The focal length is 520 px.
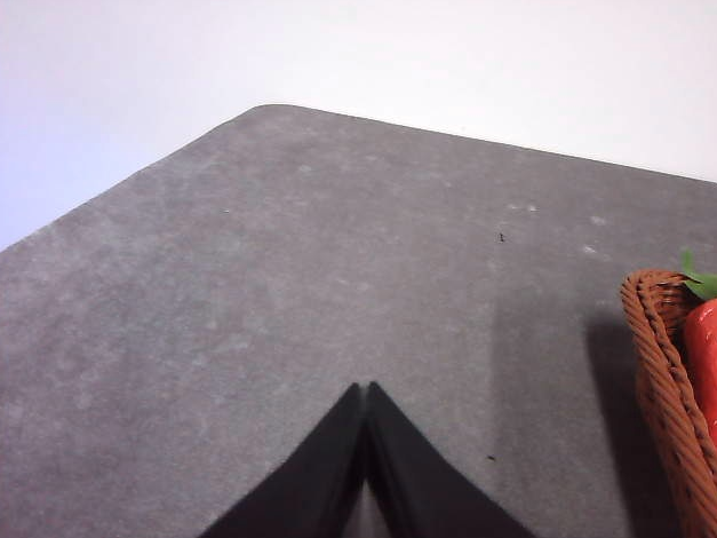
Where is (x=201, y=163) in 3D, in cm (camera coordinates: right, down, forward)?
(-16.3, -11.0, 54.8)

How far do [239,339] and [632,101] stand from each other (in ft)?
1.945

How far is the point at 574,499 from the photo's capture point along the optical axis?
0.249 meters

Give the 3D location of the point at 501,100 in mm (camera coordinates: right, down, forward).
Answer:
(190, -224, 689)

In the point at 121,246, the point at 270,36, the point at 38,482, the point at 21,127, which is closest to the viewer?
the point at 38,482

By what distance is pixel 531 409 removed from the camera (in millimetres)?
297

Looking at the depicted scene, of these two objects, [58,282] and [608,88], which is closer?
[58,282]

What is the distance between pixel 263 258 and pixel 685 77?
568 millimetres

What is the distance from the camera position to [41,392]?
0.272m

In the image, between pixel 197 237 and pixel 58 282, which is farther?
pixel 197 237

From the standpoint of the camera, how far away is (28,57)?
2.635 ft

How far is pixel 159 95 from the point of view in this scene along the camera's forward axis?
2.605 feet

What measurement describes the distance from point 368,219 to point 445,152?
0.758 ft

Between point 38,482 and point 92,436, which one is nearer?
point 38,482

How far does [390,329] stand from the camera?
346 mm

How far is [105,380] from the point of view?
28.3 cm

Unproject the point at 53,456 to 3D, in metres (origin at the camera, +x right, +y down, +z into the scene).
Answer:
(-0.139, 0.085, 0.241)

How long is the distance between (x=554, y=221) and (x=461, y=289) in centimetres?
18.0

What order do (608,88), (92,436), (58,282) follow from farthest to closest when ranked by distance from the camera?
(608,88) > (58,282) > (92,436)

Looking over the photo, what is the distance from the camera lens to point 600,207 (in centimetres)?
56.0

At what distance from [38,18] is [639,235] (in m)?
0.858

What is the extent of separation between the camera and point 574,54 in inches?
25.28

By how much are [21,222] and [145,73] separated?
390 mm
